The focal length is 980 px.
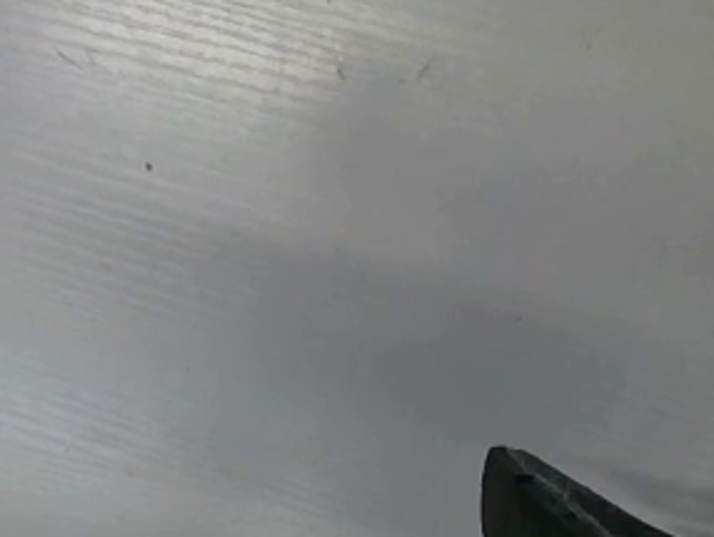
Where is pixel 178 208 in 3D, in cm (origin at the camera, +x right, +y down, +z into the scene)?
(-6.0, -2.0, 32.8)

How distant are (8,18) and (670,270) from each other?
0.231 m

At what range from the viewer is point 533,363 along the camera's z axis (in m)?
0.337

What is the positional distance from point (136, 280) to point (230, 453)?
69 millimetres

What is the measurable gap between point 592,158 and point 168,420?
16.7cm

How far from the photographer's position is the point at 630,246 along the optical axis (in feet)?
1.085

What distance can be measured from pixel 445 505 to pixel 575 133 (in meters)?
0.133

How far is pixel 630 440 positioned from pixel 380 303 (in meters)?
0.097

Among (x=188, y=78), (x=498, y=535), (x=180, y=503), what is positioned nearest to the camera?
(x=498, y=535)

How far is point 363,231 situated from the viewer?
1.081 feet

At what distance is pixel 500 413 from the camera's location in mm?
340

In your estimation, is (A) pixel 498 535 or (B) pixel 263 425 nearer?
(A) pixel 498 535

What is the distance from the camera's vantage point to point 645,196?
1.077ft

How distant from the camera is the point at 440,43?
12.61 inches

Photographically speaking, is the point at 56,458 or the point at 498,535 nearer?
the point at 498,535

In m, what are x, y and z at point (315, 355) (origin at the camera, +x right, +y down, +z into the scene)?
(-0.014, 0.030, 0.336)

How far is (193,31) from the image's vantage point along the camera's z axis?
319 millimetres

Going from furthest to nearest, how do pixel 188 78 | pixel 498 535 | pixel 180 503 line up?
pixel 180 503, pixel 188 78, pixel 498 535

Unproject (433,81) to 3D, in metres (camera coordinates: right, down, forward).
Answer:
(0.023, -0.059, 0.322)

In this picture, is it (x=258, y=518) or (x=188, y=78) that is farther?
(x=258, y=518)

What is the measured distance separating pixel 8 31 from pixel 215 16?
69 mm

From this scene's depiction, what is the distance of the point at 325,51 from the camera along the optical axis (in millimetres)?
320

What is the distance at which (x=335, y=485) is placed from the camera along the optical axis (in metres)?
0.344
